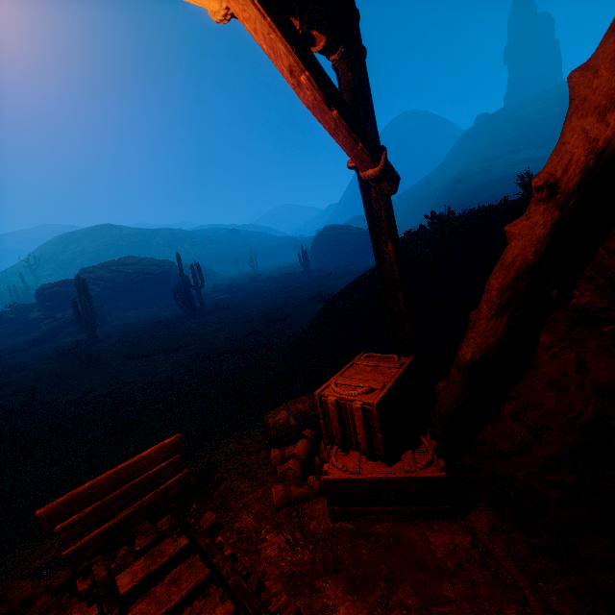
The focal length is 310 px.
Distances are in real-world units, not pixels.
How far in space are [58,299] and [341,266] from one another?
25028 millimetres

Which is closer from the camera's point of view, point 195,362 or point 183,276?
point 195,362

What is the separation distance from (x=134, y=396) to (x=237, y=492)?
567cm

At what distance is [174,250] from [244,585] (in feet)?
280

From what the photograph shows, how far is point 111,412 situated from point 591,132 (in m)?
9.00

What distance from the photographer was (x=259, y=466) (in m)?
4.00

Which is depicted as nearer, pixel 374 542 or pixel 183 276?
pixel 374 542

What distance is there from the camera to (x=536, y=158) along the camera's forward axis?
4444cm

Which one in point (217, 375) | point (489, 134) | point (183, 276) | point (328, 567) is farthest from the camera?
point (489, 134)

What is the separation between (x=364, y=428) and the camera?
2750 mm

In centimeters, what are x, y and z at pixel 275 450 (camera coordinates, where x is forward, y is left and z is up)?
(380, 40, -176)

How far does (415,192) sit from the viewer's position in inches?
2731

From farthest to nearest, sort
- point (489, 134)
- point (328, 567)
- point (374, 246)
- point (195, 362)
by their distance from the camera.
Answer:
point (489, 134) > point (195, 362) > point (374, 246) > point (328, 567)

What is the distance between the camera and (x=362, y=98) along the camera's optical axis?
112 inches

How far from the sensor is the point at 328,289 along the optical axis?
19.2m

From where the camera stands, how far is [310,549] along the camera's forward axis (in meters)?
2.64

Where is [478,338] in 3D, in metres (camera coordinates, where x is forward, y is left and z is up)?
(2.60, -1.44, -0.26)

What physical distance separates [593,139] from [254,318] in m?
13.8

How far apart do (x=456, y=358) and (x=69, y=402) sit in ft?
32.4

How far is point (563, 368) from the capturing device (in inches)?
95.0

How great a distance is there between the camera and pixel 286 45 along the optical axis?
2.09m

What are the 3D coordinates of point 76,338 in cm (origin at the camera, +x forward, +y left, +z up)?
(1814, 1363, -184)
